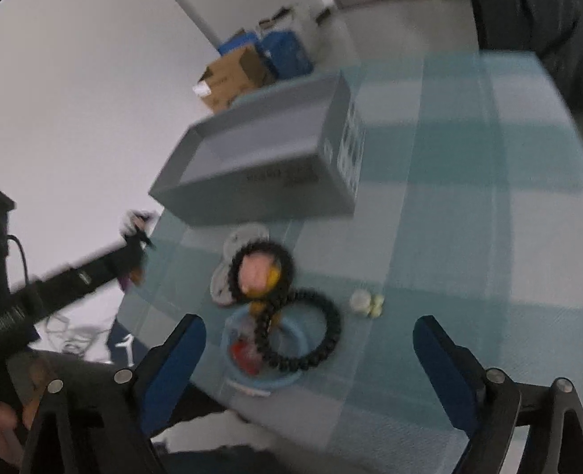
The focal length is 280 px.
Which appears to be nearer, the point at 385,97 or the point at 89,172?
the point at 385,97

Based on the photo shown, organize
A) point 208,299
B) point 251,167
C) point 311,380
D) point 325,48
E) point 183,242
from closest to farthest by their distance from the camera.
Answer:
point 311,380 → point 251,167 → point 208,299 → point 183,242 → point 325,48

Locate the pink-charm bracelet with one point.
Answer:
(261,270)

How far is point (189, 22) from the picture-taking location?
2.975ft

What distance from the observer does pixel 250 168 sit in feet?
0.55

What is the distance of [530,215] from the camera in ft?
0.38

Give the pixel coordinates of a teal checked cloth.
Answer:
[460,199]

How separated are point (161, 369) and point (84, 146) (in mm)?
1023

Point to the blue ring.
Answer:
[259, 382]

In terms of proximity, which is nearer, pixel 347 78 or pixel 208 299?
pixel 208 299

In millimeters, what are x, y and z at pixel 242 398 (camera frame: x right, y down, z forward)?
(-33, 103, 154)

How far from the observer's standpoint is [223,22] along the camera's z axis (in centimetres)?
107.6

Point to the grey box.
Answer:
(268, 163)

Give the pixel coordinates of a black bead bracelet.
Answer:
(304, 333)

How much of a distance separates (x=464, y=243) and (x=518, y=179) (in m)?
0.06

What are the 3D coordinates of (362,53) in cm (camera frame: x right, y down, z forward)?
(34.7, -94.1, 114.9)

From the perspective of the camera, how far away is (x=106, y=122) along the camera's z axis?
2.544ft

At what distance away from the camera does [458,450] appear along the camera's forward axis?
0.270ft

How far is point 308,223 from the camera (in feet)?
0.66

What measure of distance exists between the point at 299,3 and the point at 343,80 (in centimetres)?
144.4

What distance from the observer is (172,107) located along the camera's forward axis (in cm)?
97.8

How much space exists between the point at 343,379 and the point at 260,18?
1.79 metres
